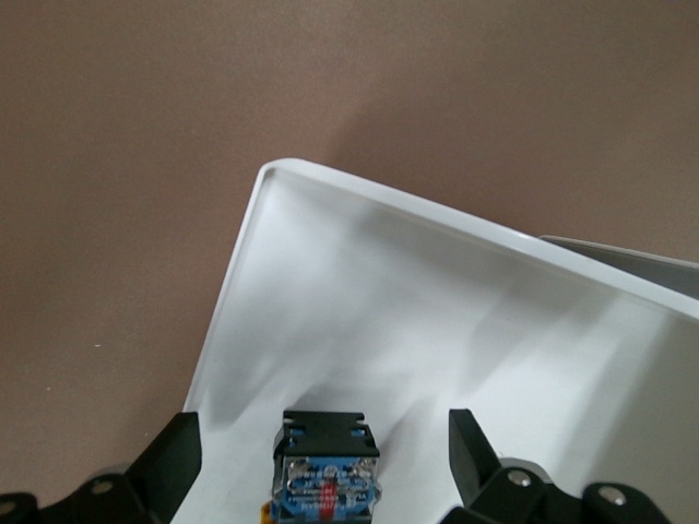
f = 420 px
> The white drawer floor at x=437, y=307 vs the spot at x=329, y=471: is the first one farther from the camera?
yep
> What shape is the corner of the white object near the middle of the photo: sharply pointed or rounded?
The corner is rounded.
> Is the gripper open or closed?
The gripper is open, with its two black fingers spread apart.
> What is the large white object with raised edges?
A tray or bin
